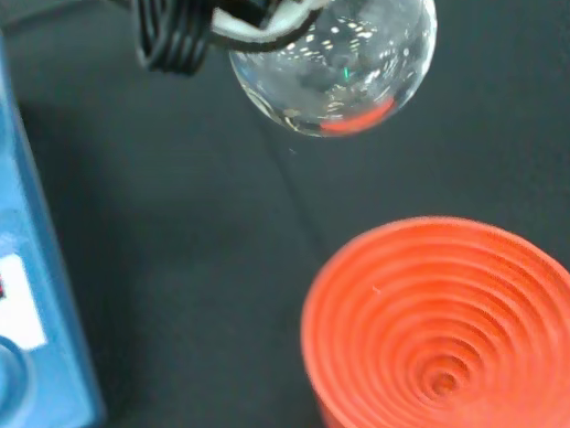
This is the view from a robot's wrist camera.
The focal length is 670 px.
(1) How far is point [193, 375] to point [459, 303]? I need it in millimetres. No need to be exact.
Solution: 115 millimeters
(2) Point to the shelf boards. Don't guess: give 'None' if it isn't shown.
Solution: None
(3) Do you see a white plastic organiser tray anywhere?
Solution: no
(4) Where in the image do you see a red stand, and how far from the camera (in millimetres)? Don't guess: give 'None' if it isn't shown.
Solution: [452, 340], 257 millimeters
